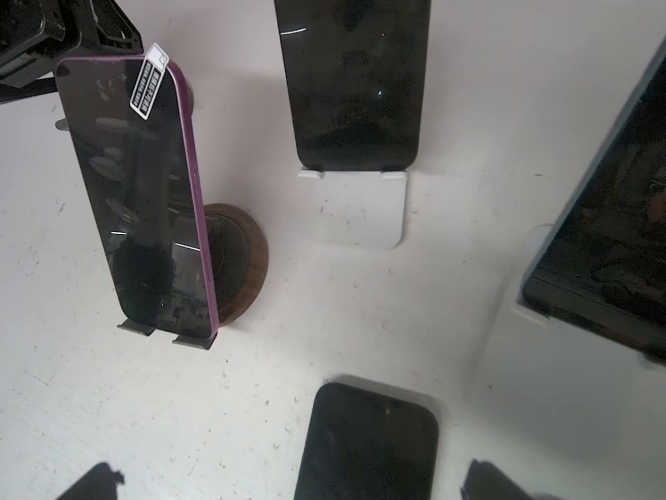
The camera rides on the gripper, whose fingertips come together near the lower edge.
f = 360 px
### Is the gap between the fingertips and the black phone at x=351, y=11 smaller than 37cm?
Yes.

